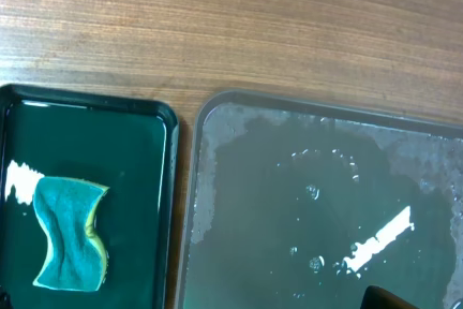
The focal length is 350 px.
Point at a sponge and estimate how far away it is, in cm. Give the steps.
Location: (69, 197)
Opposite edges: (69, 290), (70, 178)
Apparent size = √((70 - 69)² + (290 - 178)²) = 112 px
True size ≈ 11.2 cm
Depth = focal length · true size / apparent size = 350 · 11.2 / 112 = 35.0 cm
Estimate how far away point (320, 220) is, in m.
0.423
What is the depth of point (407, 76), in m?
0.445
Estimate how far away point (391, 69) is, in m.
0.441
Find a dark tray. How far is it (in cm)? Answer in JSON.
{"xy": [99, 138], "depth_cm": 37.8}
